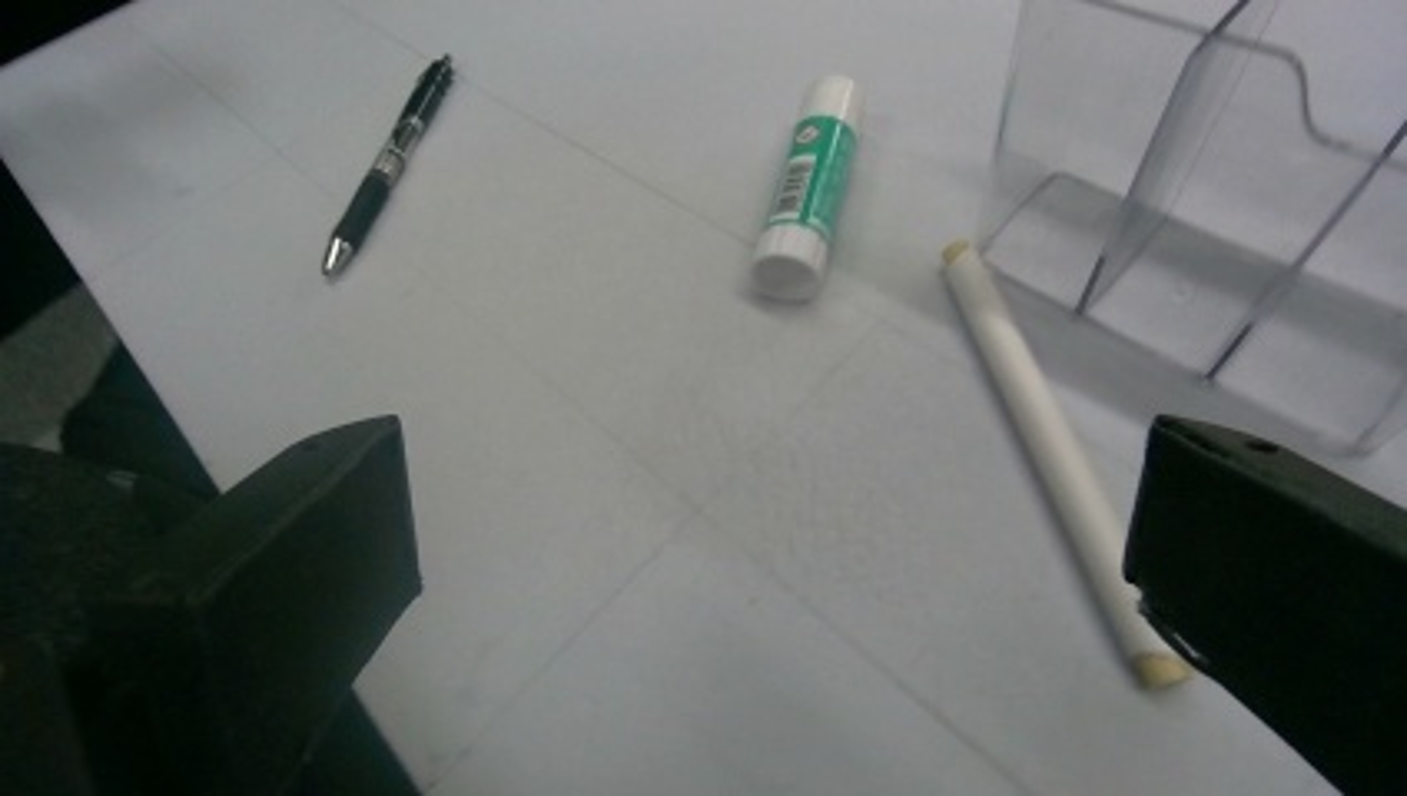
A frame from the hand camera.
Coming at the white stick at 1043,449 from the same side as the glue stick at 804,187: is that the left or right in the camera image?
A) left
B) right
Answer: A
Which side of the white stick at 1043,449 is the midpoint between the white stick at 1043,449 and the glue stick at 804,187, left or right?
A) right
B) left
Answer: B
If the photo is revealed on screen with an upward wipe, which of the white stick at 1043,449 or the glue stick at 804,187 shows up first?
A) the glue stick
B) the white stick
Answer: B
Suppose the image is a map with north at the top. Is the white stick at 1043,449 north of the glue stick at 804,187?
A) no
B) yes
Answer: A
